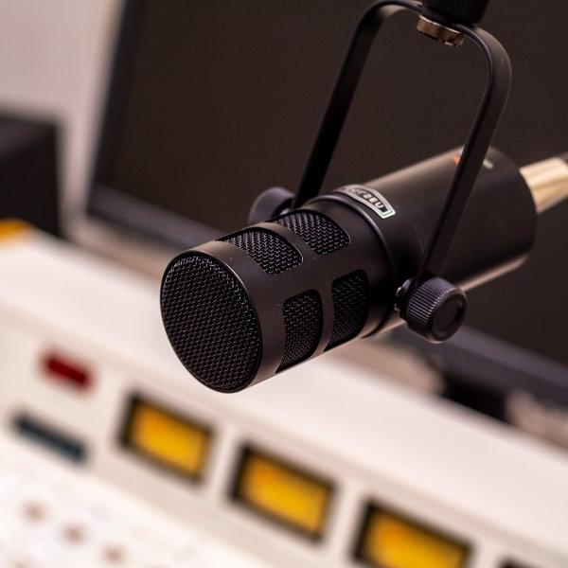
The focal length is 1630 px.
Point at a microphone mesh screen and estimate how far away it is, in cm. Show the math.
Position in the image: (210, 323)
Edges: (183, 257), (239, 388)
Size in the image = √((239 − 183)² + (388 − 257)²) = 142 px
Physical size ≈ 5.0 cm
Depth = focal length × physical size / size in the image = 1630 × 5.0 / 142 = 57.4 cm
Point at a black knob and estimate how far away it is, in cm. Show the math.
Position in the image: (435, 310)
Edges: (417, 333), (453, 285)
Size in the image = √((453 − 417)² + (333 − 285)²) = 60 px
Physical size ≈ 2.2 cm
Depth = focal length × physical size / size in the image = 1630 × 2.2 / 60 = 59.8 cm
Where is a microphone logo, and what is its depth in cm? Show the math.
Position in the image: (369, 200)
Edges: (341, 187), (395, 213)
Size in the image = √((395 − 341)² + (213 − 187)²) = 60 px
Physical size ≈ 2.3 cm
Depth = focal length × physical size / size in the image = 1630 × 2.3 / 60 = 62.5 cm
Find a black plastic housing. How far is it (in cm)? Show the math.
Position in the image: (366, 252)
Edges: (168, 334), (528, 189)
Size in the image = √((528 − 168)² + (334 − 189)²) = 388 px
Physical size ≈ 14.8 cm
Depth = focal length × physical size / size in the image = 1630 × 14.8 / 388 = 62.2 cm
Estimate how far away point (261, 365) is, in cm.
56.7
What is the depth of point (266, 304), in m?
0.565
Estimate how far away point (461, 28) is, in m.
0.583
